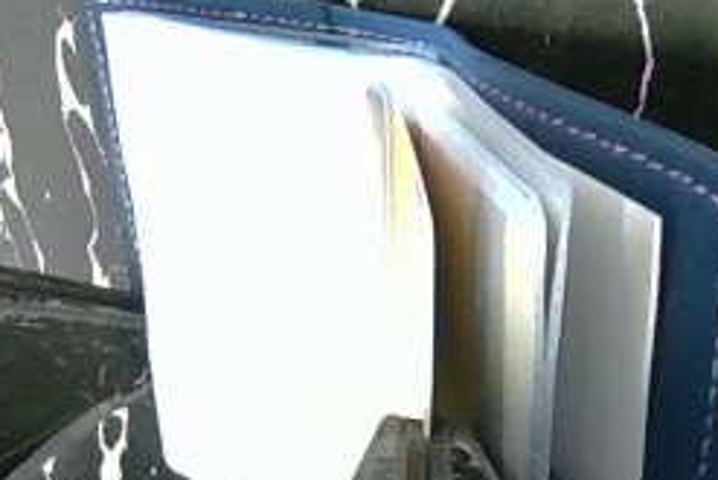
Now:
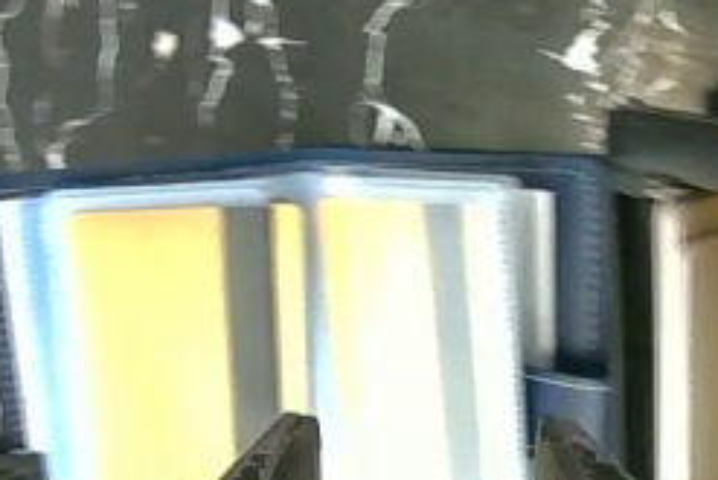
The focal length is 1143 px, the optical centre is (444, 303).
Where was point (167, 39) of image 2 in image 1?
out of view
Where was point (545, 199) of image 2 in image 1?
moved
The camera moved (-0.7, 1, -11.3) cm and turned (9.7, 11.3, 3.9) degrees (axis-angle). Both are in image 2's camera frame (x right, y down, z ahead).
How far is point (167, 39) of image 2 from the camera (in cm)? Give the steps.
In image 1: out of view, so can't triangulate
Depth by eye: about 29.8 cm
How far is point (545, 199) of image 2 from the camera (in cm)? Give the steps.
In image 1: it moved, so can't triangulate
Depth by eye: about 24.1 cm
